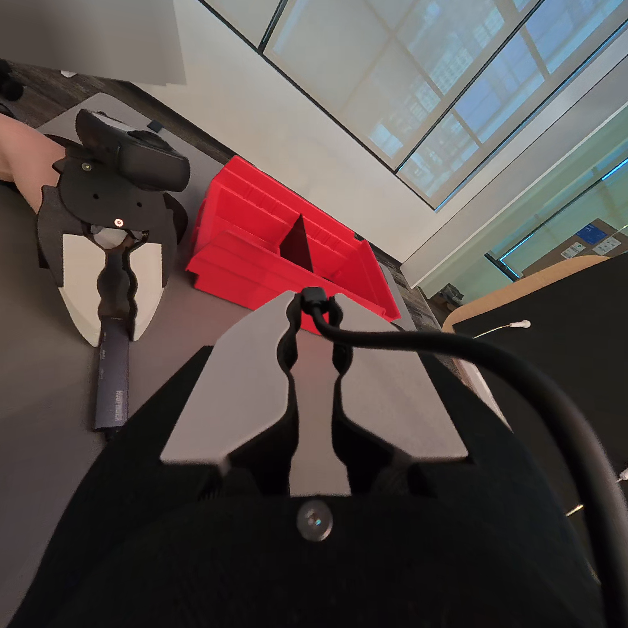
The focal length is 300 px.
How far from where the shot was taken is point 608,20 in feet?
7.749

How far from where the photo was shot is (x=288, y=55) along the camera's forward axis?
2262 mm

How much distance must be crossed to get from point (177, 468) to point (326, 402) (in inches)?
13.38

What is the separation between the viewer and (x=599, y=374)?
0.321 m

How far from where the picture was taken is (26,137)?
254 millimetres

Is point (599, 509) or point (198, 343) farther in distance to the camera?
point (198, 343)

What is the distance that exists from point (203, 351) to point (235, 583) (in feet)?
0.202

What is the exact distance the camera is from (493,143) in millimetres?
2946

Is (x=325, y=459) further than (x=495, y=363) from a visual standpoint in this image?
Yes

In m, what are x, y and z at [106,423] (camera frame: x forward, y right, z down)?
(0.225, -0.154, 0.082)

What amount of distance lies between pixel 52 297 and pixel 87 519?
0.286 m

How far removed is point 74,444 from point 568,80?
402.6 cm

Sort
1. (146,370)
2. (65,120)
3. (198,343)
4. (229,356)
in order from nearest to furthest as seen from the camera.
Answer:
(229,356)
(146,370)
(198,343)
(65,120)

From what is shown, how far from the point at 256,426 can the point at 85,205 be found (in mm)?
249

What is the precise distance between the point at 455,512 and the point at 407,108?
3.281 meters

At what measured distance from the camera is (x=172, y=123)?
230.9 centimetres

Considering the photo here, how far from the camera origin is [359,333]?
8.7cm

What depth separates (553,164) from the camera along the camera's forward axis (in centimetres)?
267.9

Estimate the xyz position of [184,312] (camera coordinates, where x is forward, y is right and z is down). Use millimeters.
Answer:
(342, -146, -1)

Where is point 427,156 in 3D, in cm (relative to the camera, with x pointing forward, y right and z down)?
(295.0, 113.1, -155.9)

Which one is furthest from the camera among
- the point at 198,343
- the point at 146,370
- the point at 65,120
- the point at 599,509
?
the point at 65,120

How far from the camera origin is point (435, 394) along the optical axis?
78mm

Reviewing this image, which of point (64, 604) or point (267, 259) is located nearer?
point (64, 604)
